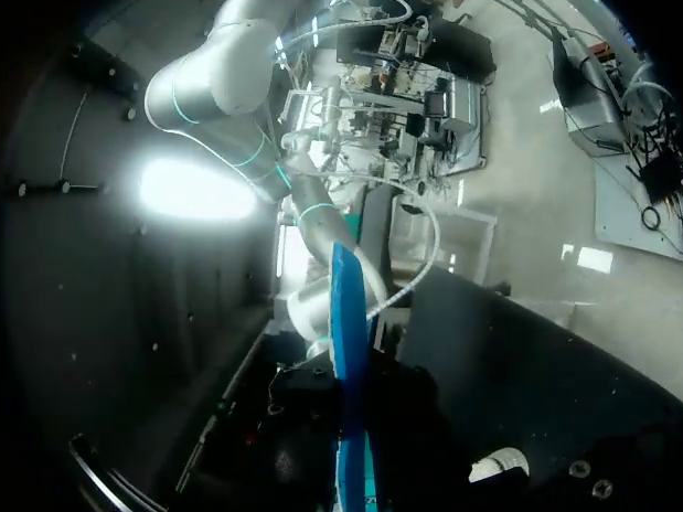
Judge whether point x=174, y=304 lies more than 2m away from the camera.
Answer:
yes
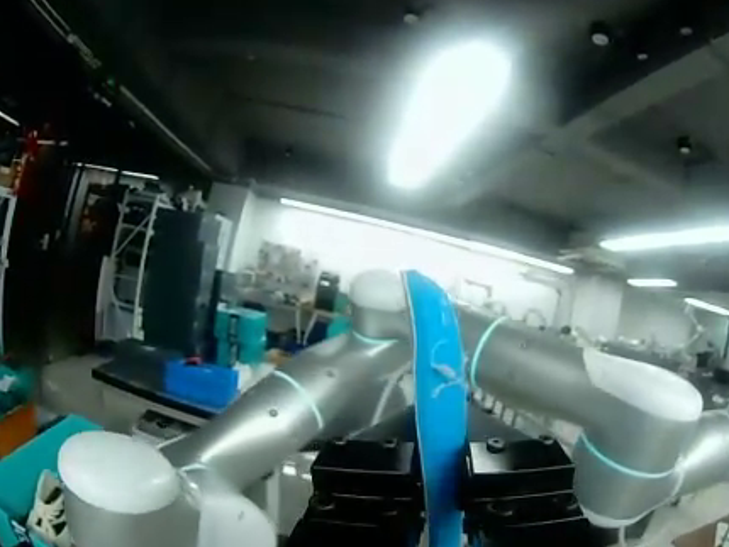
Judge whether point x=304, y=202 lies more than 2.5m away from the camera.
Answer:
yes
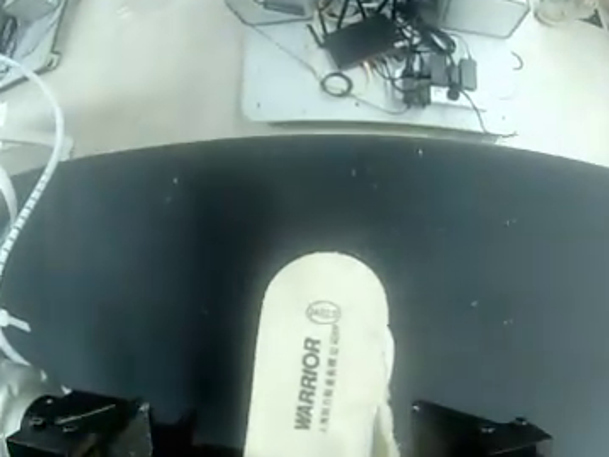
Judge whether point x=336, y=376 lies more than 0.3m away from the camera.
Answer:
no
